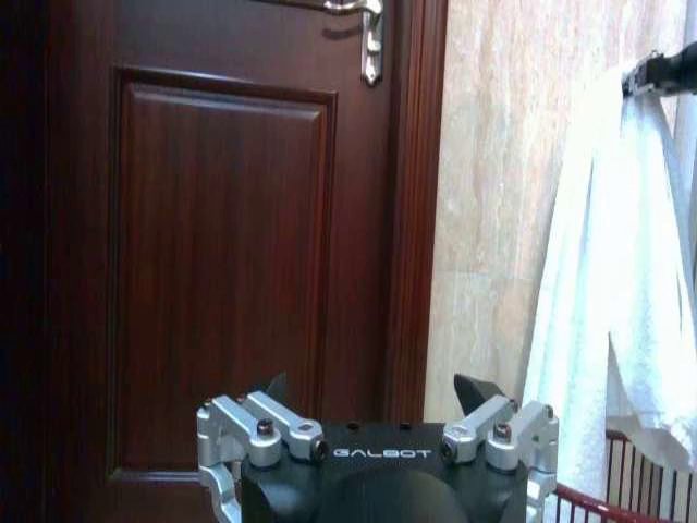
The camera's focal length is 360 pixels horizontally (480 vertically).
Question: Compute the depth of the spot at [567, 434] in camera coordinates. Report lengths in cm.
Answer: The spot at [567, 434] sits about 56.2 cm away.

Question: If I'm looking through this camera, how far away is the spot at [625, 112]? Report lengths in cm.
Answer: I'd say 55.9 cm.

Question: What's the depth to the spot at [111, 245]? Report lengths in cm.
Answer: About 69.4 cm from the camera.

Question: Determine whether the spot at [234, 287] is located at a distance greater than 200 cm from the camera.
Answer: no

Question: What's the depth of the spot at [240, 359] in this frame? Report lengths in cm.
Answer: 73.9 cm or so.

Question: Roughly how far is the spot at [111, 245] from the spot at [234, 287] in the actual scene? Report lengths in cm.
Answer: roughly 24.5 cm

